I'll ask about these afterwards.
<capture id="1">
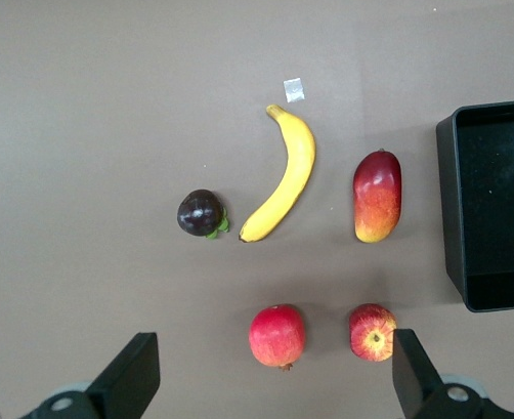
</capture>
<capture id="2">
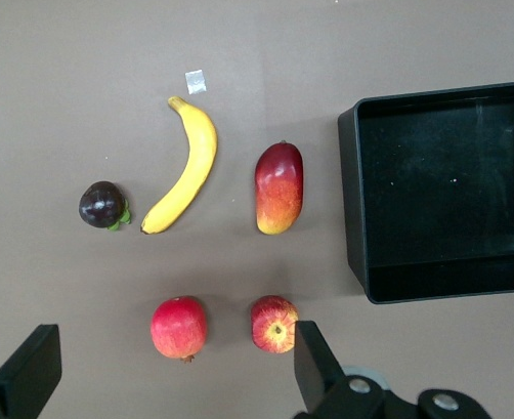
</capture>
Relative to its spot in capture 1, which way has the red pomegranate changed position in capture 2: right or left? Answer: Left.
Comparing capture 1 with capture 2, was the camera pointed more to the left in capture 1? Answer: Yes.
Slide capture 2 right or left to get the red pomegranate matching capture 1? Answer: Right.
